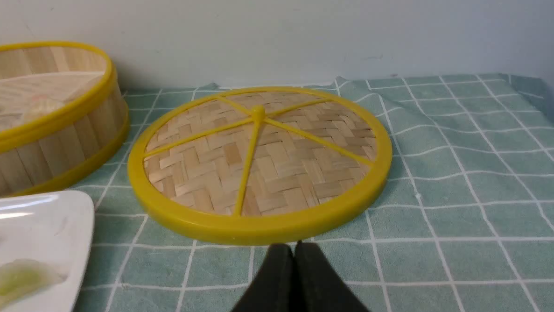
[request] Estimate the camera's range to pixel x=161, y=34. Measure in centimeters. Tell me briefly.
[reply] Pixel x=161, y=34 is at a depth of 54.0cm.
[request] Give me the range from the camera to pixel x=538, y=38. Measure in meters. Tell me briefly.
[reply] The range from the camera to pixel x=538, y=38 is 0.521m.
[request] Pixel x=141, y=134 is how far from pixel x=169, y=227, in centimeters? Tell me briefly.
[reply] In the real scene, pixel x=169, y=227 and pixel x=141, y=134 are separated by 17.6cm, point to point.
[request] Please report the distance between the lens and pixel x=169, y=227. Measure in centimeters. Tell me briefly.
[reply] Pixel x=169, y=227 lies at roughly 34.5cm from the camera.
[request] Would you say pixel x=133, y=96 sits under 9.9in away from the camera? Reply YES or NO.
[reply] NO
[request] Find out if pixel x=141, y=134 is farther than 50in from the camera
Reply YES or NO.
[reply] NO
